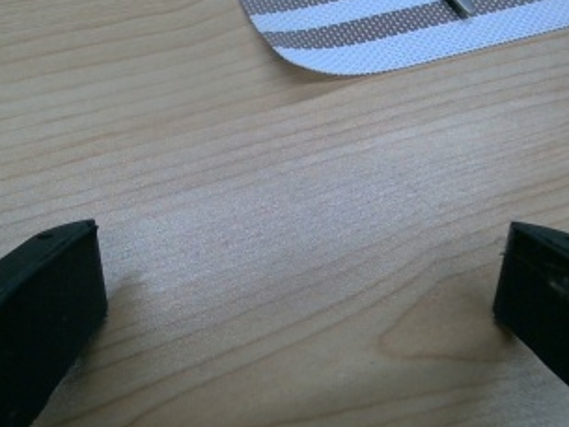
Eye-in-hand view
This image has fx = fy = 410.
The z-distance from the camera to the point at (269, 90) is 12.9 centimetres.
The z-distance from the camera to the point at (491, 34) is 14.5 centimetres.
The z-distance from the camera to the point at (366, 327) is 9.8 centimetres.
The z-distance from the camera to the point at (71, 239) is 7.3 centimetres.
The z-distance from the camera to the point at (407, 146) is 12.3 centimetres.
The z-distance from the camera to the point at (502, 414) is 9.2 centimetres.
